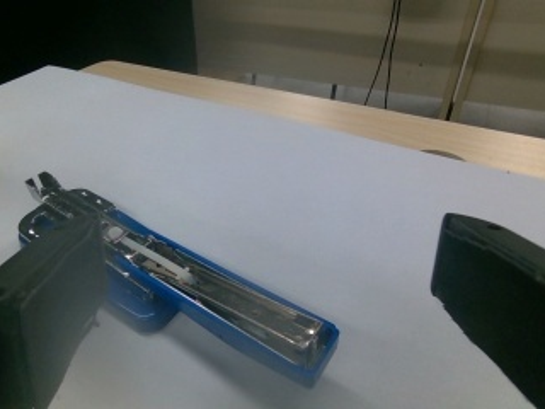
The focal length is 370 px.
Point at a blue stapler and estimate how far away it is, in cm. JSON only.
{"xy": [166, 282], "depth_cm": 17.4}
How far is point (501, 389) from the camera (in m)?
0.152
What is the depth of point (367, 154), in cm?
29.5
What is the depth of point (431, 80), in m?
1.270
